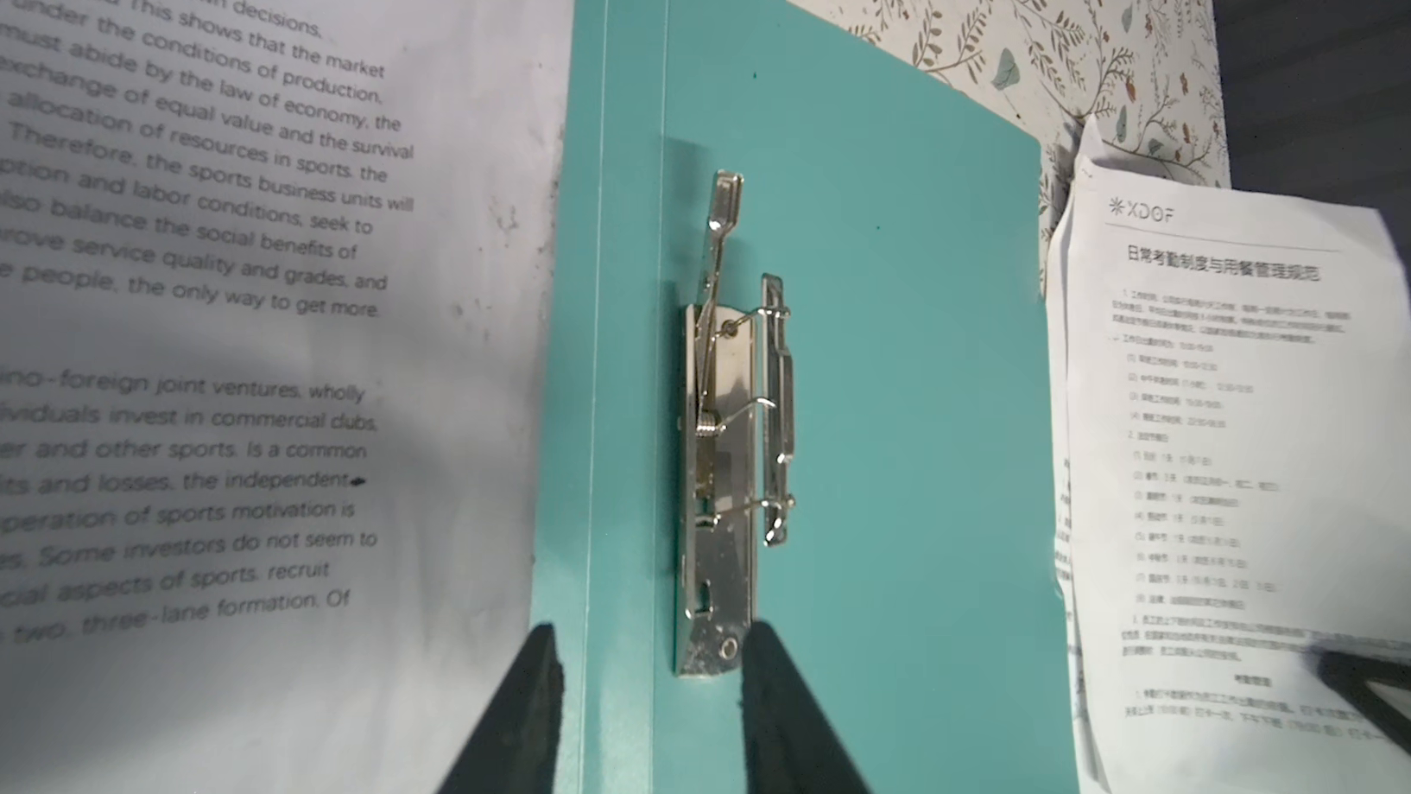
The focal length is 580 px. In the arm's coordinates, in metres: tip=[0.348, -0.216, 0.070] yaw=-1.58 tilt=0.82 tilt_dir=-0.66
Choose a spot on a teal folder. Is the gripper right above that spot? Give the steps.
Teal folder: at (909, 600)
Where the gripper would land: (533, 593)
Error right in the picture ≈ 0.151 m
Error up in the picture ≈ -0.026 m
Picture right, in the arm's axes = (cos(yaw), sin(yaw)) = (cos(-1.58), sin(-1.58)) = (-0.009, -1.000)
Picture up, in the arm's axes = (-sin(yaw), cos(yaw)) = (1.000, -0.009)
Move = error right × picture right + error up × picture up = 0.151 × (-0.009, -1.000) + (-0.026) × (1.000, -0.009) = (-0.027, -0.151) m
Target = tip + move = (0.348, -0.216) + (-0.027, -0.151) = (0.321, -0.367) m
Length of the move = √((-0.027)² + (-0.151)²) = 0.153 m
Lined up (within 0.02 m)? 0.153 ≥ 0.02, so no
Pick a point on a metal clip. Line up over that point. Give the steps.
Metal clip: at (737, 358)
Where the gripper would land: (533, 593)
Error right in the picture ≈ 0.059 m
Error up in the picture ≈ 0.053 m
Picture right, in the arm's axes = (cos(yaw), sin(yaw)) = (cos(-1.58), sin(-1.58)) = (-0.009, -1.000)
Picture up, in the arm's axes = (-sin(yaw), cos(yaw)) = (1.000, -0.009)
Move = error right × picture right + error up × picture up = 0.059 × (-0.009, -1.000) + 0.053 × (1.000, -0.009) = (0.052, -0.059) m
Target = tip + move = (0.348, -0.216) + (0.052, -0.059) = (0.400, -0.275) m
Length of the move = √(0.052² + (-0.059)²) = 0.079 m
Lined up before the move (within 0.02 m)? 0.079 ≥ 0.02, so no
